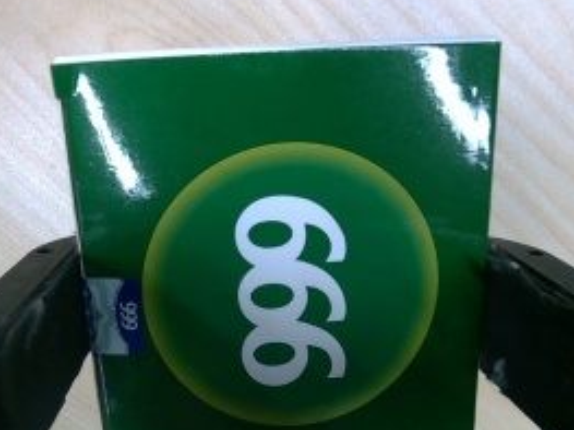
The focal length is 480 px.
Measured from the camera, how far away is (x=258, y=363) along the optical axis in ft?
0.282

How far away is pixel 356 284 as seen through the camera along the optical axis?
0.281ft

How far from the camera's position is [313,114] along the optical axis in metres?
0.078

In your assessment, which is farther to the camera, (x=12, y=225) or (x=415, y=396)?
(x=12, y=225)

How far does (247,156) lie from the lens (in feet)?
0.257

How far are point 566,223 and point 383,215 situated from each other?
0.410 feet

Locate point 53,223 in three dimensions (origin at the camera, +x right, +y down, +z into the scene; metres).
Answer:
(-0.080, 0.003, 0.154)

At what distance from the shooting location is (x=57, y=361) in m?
0.074

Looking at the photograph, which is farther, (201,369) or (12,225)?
(12,225)

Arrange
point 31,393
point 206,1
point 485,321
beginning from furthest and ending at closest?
1. point 206,1
2. point 485,321
3. point 31,393

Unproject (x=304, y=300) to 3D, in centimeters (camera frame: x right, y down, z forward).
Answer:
(0.3, 1.5, 8.5)

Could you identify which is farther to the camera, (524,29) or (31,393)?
(524,29)

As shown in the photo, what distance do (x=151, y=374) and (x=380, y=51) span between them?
0.068 meters

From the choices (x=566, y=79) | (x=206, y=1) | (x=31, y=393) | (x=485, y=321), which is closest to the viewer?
(x=31, y=393)

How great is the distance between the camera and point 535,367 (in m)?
0.080

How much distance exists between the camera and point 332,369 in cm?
8.8

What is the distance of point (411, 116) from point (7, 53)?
5.08 inches

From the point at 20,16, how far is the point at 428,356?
0.487 ft

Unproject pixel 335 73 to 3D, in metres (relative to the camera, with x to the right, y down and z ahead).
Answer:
(0.007, -0.023, 0.077)

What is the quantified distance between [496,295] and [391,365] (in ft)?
0.074

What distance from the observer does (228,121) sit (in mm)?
77

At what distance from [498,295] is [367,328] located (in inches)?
0.93

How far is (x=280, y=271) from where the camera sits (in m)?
0.083
